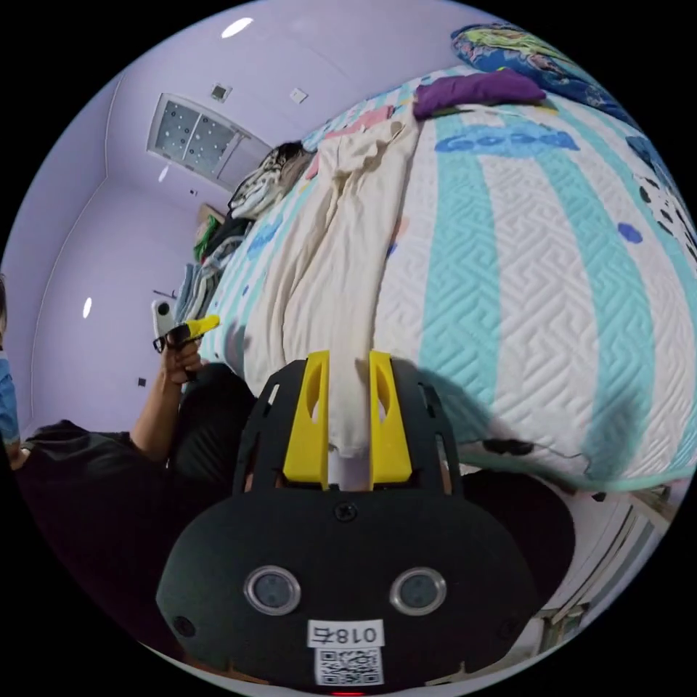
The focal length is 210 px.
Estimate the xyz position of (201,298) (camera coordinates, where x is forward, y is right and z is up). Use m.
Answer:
(0.766, -0.661, 0.250)

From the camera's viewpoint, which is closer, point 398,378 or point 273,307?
point 398,378

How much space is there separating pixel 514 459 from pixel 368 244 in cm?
27.2

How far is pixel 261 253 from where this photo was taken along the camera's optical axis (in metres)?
0.549

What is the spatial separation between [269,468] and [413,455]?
49 millimetres

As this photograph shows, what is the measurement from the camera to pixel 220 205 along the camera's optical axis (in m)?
1.863

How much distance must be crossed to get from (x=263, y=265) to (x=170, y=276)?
8.851ft

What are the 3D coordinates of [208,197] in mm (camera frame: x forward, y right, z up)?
(1702, -1715, 1922)

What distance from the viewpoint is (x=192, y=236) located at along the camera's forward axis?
83.13 inches

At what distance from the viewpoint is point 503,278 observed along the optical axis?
0.129 m

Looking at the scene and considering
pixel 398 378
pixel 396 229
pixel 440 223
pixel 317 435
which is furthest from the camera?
pixel 396 229

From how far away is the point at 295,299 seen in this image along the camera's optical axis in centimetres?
29.6

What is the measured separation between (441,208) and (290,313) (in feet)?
0.811

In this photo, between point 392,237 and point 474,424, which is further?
point 392,237

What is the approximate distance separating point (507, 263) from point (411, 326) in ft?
0.329

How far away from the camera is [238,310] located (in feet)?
1.630

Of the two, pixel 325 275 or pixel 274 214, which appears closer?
pixel 325 275

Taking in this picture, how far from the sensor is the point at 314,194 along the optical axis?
43.0 centimetres

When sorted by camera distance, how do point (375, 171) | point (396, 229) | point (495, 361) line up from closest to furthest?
1. point (495, 361)
2. point (396, 229)
3. point (375, 171)

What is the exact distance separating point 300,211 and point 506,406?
0.551 metres

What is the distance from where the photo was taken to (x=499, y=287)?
0.130 meters

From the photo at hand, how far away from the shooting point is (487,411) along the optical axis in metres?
0.129

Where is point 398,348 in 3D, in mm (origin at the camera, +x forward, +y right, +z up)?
(181, 46, 6)
